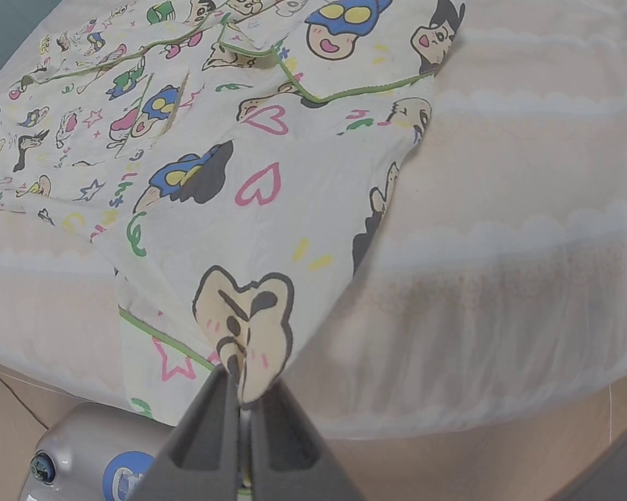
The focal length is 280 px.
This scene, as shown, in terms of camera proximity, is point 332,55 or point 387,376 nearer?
point 387,376

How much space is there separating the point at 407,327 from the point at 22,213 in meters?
0.283

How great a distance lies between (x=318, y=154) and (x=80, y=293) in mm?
152

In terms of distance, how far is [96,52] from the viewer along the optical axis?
23.9cm

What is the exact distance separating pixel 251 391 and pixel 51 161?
0.836ft

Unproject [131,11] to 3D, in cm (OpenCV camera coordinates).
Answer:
(-25.1, -36.0, 26.9)

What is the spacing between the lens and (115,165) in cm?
14.9

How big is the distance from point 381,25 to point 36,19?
81.30 inches

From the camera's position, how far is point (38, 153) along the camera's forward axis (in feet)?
0.575

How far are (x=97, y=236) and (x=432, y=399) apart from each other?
168 millimetres

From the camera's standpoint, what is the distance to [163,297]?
0.324 feet

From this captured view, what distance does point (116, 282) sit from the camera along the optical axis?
11.8cm

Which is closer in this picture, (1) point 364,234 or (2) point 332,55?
(1) point 364,234

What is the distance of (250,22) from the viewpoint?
19.9cm

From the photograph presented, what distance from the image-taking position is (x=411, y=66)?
14.6 centimetres

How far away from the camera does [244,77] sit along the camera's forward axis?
0.165 metres

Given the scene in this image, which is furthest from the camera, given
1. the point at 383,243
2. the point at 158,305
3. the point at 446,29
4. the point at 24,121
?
the point at 24,121

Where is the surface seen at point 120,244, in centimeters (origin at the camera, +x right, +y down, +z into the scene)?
(-8.5, -0.1, 10.6)

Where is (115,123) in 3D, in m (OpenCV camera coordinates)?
(-0.149, -0.098, 0.168)

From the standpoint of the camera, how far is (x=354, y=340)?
11.1 centimetres

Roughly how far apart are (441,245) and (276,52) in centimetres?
14.3

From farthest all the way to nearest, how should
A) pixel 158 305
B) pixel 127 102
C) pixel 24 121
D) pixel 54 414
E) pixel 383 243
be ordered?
pixel 54 414, pixel 24 121, pixel 127 102, pixel 383 243, pixel 158 305

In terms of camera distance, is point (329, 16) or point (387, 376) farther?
point (329, 16)
